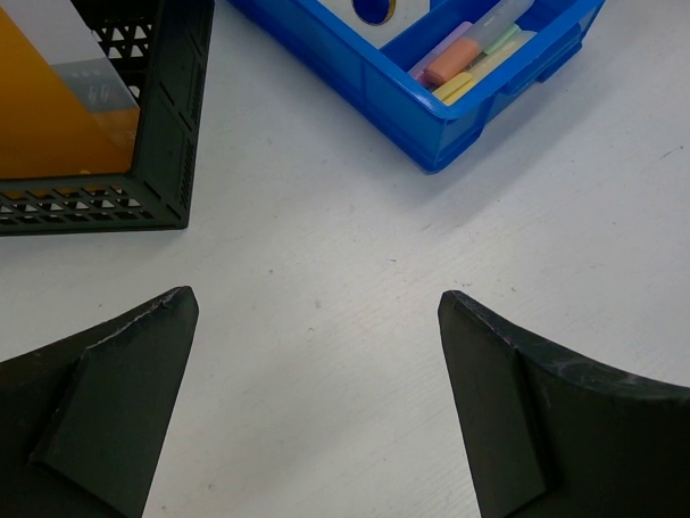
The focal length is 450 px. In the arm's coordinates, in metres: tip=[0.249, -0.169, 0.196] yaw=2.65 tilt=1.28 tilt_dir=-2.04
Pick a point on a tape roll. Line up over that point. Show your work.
Tape roll: pixel (379, 2)
Going straight down, the gripper lands at: (342, 371)
Gap right in the picture ≈ 0.035 m
Gap up in the picture ≈ 0.299 m
Picture right, in the arm's axes = (cos(yaw), sin(yaw)) = (cos(2.65), sin(2.65)) = (-0.882, 0.472)
Picture up, in the arm's axes = (-sin(yaw), cos(yaw)) = (-0.472, -0.882)
Move = gap right × picture right + gap up × picture up = 0.035 × (-0.882, 0.472) + 0.299 × (-0.472, -0.882) = (-0.172, -0.247) m
New position = tip + move = (0.249, -0.169) + (-0.172, -0.247) = (0.077, -0.416) m
Distance to move = √((-0.172)² + (-0.247)²) = 0.301 m
Lined up to begin with (within 0.02 m)? 0.301 ≥ 0.02, so no
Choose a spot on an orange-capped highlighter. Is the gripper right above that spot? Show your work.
Orange-capped highlighter: pixel (492, 25)
Going straight down, the gripper lands at: (342, 371)
Gap right in the picture ≈ 0.126 m
Gap up in the picture ≈ 0.267 m
Picture right, in the arm's axes = (cos(yaw), sin(yaw)) = (cos(2.65), sin(2.65)) = (-0.882, 0.472)
Picture up, in the arm's axes = (-sin(yaw), cos(yaw)) = (-0.472, -0.882)
Move = gap right × picture right + gap up × picture up = 0.126 × (-0.882, 0.472) + 0.267 × (-0.472, -0.882) = (-0.237, -0.176) m
New position = tip + move = (0.249, -0.169) + (-0.237, -0.176) = (0.012, -0.345) m
Distance to move = √((-0.237)² + (-0.176)²) = 0.295 m
Lined up (within 0.02 m)? 0.295 ≥ 0.02, so no
